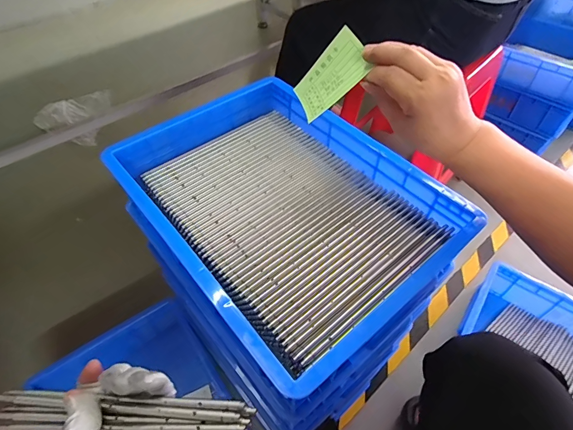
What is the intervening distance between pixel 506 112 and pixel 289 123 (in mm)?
944

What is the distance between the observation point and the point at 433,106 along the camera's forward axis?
1.086ft

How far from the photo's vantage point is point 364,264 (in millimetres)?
426

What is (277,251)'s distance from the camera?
44.4 centimetres

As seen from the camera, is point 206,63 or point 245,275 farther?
point 206,63

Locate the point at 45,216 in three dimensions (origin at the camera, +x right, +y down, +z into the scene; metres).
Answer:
(-0.931, 0.005, 1.407)

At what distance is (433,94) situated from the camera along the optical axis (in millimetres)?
328

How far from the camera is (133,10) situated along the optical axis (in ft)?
6.670

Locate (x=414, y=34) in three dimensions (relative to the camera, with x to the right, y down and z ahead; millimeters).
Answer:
(268, -379, 753)

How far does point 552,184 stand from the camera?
0.338 m

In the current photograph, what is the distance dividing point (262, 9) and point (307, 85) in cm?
161.7

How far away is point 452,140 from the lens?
353mm

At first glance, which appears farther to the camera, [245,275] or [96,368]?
[245,275]

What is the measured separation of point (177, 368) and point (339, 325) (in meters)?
0.688

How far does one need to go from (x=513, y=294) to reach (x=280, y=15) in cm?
161.7

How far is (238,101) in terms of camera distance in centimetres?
58.6

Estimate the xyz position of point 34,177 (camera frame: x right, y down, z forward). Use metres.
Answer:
(-0.968, -0.145, 1.402)

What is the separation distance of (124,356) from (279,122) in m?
0.631

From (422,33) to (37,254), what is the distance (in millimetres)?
1437

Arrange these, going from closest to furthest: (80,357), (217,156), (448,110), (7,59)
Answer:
1. (448,110)
2. (217,156)
3. (80,357)
4. (7,59)

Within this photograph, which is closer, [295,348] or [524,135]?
[295,348]

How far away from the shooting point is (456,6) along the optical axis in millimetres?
673

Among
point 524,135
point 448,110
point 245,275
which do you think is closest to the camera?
point 448,110
